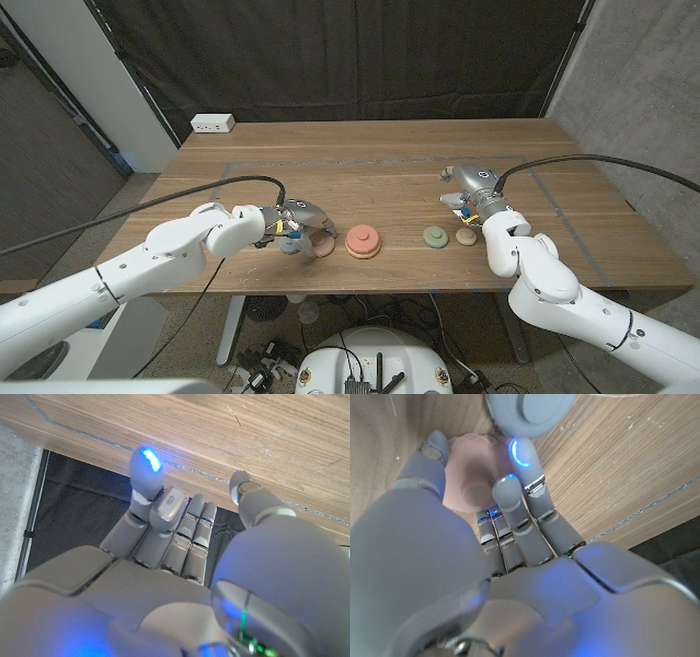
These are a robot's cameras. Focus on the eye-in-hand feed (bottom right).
Please give distance of the surface at (480, 480) from the surface at (619, 432). I need it in inches. -> Close to 5.6 inches.
Please report the distance between the lens and the surface at (629, 507). I need it in inches. -> Approximately 12.6 inches.
Camera-wise, the surface at (659, 541) or the surface at (673, 439), which is closer? -> Going with the surface at (673, 439).
What's the front-to-back distance from the surface at (480, 480) to the surface at (619, 432), relative to the camera, in inches? -> Roughly 2.1 inches farther from the camera.
Please tell me the depth of the surface at (580, 435) as seen from the camera. I need it in inches. -> Close to 6.3 inches.
Camera-to-surface at (494, 422) range, in inches? -> 4.7 inches or so.
Distance from the surface at (659, 541) to the surface at (629, 507), in inches? -> Straight line: 12.5 inches.
